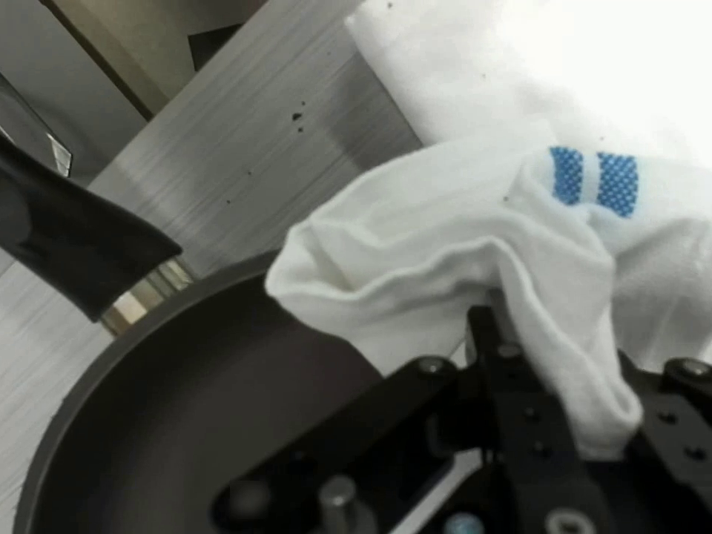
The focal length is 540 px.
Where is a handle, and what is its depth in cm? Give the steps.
Position in the image: (88, 247)
Opposite edges: (5, 249), (58, 176)
Span in pixels = √((58 - 5)² + (249 - 176)²) = 90 px
Physical span ≈ 3.0 cm
Depth = focal length · physical span / span in pixels = 540 · 3.0 / 90 = 18.0 cm
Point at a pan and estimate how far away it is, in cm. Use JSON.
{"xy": [216, 377], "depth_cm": 23.5}
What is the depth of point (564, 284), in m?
0.136
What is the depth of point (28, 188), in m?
0.179
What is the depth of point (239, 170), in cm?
24.0
